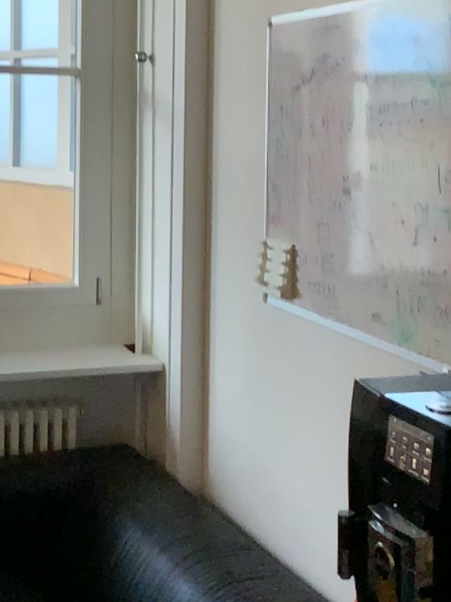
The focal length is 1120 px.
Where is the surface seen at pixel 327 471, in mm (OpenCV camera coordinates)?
(214, 359, 2479)

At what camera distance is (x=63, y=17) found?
12.3ft

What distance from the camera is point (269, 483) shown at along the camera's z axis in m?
2.86

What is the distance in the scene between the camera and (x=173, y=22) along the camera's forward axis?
3.17 meters

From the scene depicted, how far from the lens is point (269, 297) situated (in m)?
2.83

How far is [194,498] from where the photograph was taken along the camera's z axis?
3095 millimetres

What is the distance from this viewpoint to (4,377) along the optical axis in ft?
11.4

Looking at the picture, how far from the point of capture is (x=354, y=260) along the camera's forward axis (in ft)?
7.81

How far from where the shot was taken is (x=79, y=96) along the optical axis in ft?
12.3

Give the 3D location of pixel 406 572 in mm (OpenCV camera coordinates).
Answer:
(206, 307, 1360)

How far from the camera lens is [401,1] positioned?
2.11m

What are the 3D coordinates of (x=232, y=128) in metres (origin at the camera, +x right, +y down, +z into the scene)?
(0.02, -0.46, 3.01)
